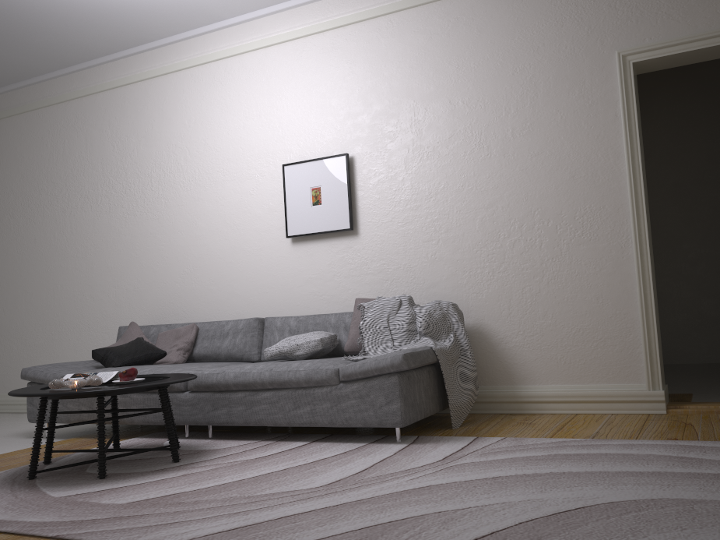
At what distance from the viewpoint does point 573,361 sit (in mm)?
4379

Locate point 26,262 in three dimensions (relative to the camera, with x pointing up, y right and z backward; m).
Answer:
(0.08, -3.23, -6.81)

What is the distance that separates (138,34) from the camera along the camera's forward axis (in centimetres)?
590

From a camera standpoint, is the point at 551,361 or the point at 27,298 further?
the point at 27,298

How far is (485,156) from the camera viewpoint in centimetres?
469

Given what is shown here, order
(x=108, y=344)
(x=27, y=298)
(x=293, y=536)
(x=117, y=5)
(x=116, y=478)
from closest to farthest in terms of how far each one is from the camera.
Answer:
1. (x=293, y=536)
2. (x=116, y=478)
3. (x=117, y=5)
4. (x=108, y=344)
5. (x=27, y=298)

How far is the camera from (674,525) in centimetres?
208

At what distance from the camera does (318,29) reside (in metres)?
5.31

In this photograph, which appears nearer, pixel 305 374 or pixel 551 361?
pixel 305 374

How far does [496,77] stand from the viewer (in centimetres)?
467

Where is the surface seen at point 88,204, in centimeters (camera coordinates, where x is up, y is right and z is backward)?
(60, -250, -644)

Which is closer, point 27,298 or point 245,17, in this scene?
point 245,17

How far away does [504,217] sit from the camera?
4614 millimetres

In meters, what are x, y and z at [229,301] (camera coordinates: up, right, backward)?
(-0.26, -1.06, -5.66)

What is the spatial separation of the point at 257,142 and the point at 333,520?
12.4 ft

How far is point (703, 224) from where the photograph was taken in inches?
278

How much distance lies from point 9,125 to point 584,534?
682 cm

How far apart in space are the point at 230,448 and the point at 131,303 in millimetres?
2645

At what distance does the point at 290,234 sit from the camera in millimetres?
5326

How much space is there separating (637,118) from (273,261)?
285cm

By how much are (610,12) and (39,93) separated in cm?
531

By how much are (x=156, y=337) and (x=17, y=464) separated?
1.70m

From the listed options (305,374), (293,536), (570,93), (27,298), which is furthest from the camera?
(27,298)
